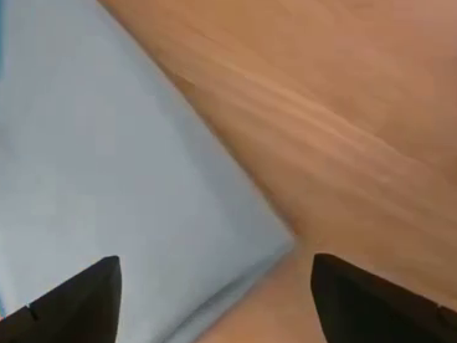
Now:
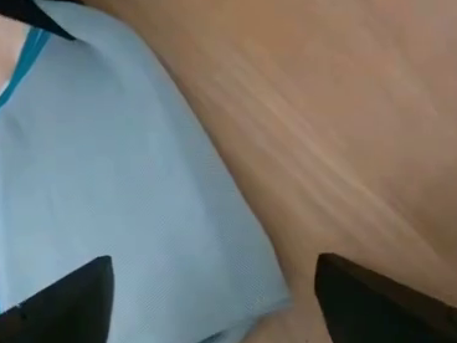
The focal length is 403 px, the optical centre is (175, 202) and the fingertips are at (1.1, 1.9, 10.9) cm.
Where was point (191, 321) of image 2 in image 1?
[204, 276]
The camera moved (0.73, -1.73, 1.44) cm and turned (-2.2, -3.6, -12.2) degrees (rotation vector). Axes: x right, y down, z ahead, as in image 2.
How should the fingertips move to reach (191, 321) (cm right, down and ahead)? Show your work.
Match in image 1: (204, 276)
Lens distortion: small
Without the rotation = (204, 276) rotated by (2.2, 3.6, 12.2) degrees = (214, 268)
Disparity in y = 268 - 321 = -53 px
Pixels from centre = 268 - 202 = 66 px
Depth = (focal length * move down - pixels from centre * move ahead) / disparity = (403 * (-1.73) - 66 * 1.44) / (-53) = (-697.19 - 95.04) / (-53) = -792.23 / (-53) = 14.9 cm
Right of the camera = (x - centre x) * depth / focal length = (191 - 175) * 14.9 / 403 = 0.6 cm
Down from the camera = (y - centre y) * depth / focal length = (321 - 202) * 14.9 / 403 = 4.4 cm
Offset = (right, down, depth) - fingertips = (0.6, 4.4, 14.9) - (1.1, 1.9, 10.9) = (-0.5, 2.5, 4.0) cm
Between the fingers? no
